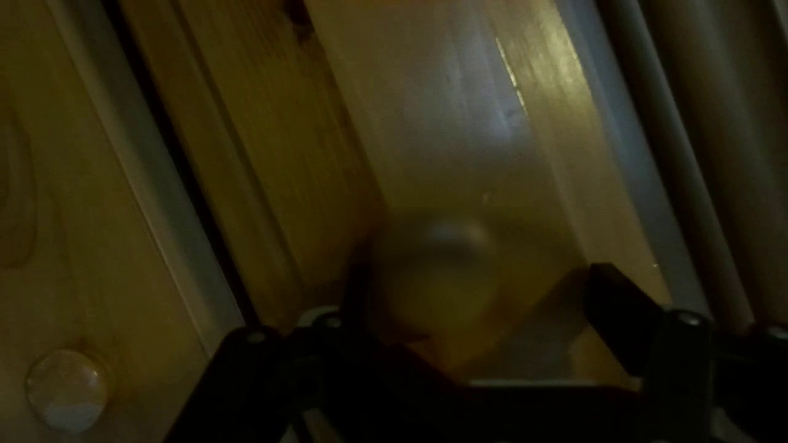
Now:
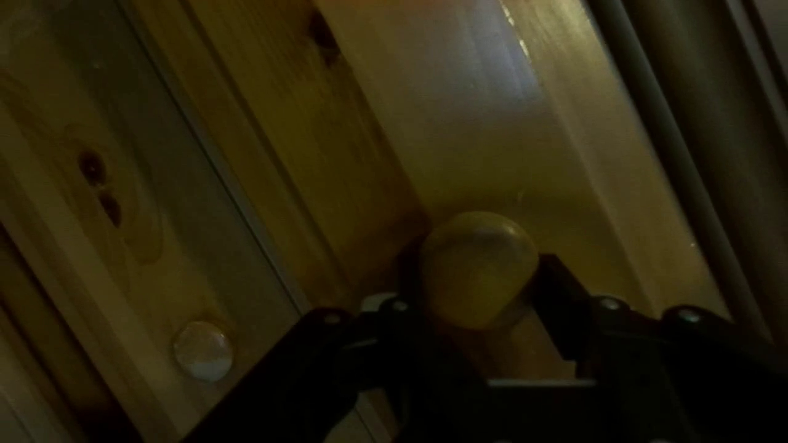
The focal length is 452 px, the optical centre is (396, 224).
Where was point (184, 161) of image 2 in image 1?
[77, 139]
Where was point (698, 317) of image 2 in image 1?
on the gripper
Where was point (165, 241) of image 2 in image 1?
[40, 240]
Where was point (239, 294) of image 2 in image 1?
[127, 317]
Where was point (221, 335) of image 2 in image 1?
[94, 370]
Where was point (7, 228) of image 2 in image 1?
out of view
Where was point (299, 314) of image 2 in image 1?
[203, 350]
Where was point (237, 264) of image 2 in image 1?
[130, 278]
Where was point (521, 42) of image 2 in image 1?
out of view
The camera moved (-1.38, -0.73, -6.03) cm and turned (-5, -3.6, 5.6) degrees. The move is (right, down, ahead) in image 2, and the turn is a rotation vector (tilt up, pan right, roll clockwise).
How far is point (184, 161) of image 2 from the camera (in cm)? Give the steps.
Match in image 1: (77, 139)
Lens distortion: small
Corrected for the turn = (77, 139) rotated by (5, 3.6, -5.6) degrees = (104, 132)
Disparity in x = 104 - 184 = -80 px
Pixels from centre = 104 - 396 = -292 px
Depth = (focal length · move right - pixels from centre · move ahead) / disparity = (452 · (-1.38) - (-292) · (-6.03)) / (-80) = (-623.76 - 1760.76) / (-80) = -2384.52 / (-80) = 29.8 cm
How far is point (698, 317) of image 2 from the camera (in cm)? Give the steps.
Match in image 1: it moves with the camera, so can't triangulate
Depth ≈ 11.6 cm
